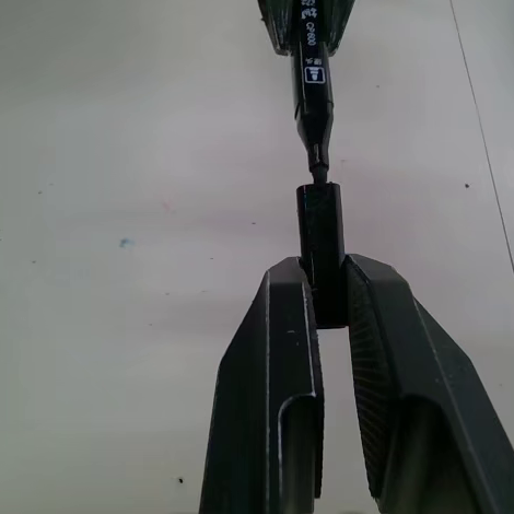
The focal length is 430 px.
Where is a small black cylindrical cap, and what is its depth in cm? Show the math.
Pixel: (323, 252)
Edge pixels: (318, 184), (327, 327)
Size in the image = √((327 − 318)² + (327 − 184)²) = 143 px
Real size ≈ 3.4 cm
Depth = focal length × real size / size in the image = 430 × 3.4 / 143 = 10.2 cm
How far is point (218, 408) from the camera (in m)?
0.060
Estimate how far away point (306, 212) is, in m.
0.103
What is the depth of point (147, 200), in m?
0.179
